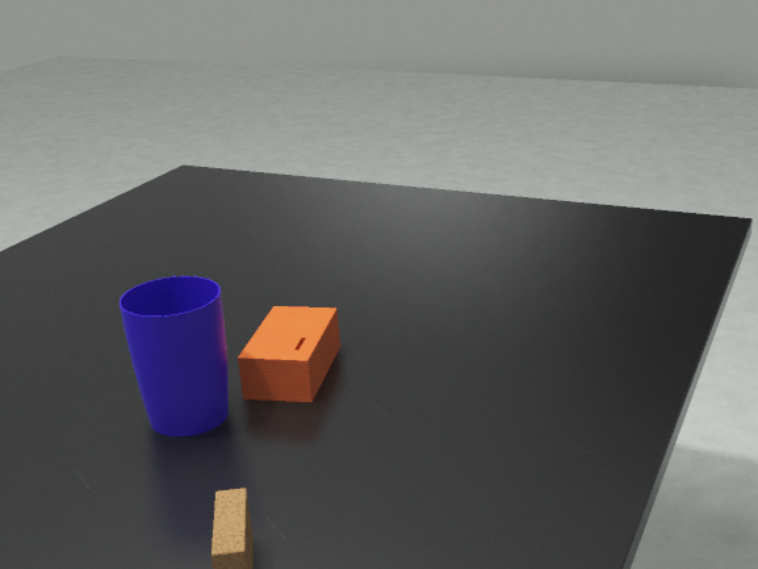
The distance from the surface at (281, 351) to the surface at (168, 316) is 6.1 inches.
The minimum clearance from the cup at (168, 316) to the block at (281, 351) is 0.6 inches.
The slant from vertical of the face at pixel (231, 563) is 0 deg.
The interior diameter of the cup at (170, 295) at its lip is 3.8 inches.
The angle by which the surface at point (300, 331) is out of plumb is 90 deg.
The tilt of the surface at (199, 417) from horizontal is 84 deg.
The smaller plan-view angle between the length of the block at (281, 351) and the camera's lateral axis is 79 deg.
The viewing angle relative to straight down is 67 deg.
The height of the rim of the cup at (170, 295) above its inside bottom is 5.4 inches.
